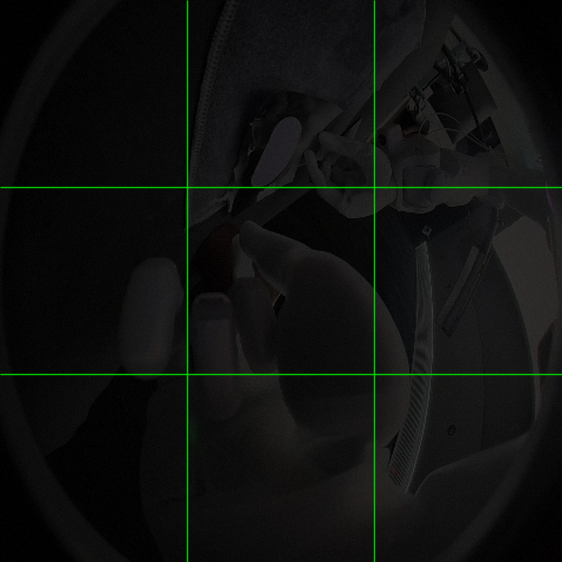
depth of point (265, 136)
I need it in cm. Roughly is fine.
12
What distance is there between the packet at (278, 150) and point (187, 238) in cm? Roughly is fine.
13
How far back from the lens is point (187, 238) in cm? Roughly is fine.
15
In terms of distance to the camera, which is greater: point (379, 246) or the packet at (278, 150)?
point (379, 246)
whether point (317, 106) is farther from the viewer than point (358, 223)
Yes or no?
No.
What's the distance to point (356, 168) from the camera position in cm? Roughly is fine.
24
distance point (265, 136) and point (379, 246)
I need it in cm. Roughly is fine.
169
